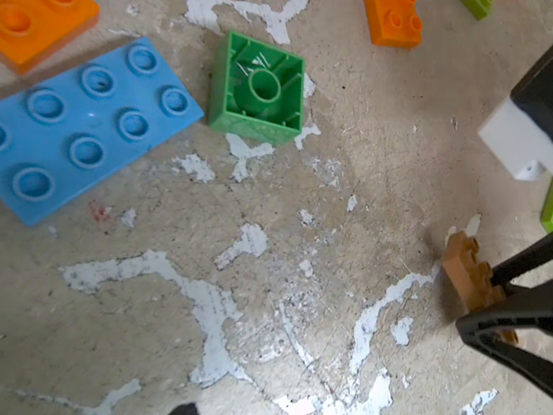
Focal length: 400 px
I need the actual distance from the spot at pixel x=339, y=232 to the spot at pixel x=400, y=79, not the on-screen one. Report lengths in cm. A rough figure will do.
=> The distance is about 10 centimetres.
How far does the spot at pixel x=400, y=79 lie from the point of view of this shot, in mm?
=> Estimated at 225 millimetres.
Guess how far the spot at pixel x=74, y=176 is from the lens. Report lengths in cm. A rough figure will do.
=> About 15 centimetres from the camera.
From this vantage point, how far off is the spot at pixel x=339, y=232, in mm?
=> Somewhere near 195 millimetres.
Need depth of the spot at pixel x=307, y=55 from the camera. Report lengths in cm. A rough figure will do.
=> Depth: 20 centimetres.
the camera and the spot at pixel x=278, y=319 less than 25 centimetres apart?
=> yes
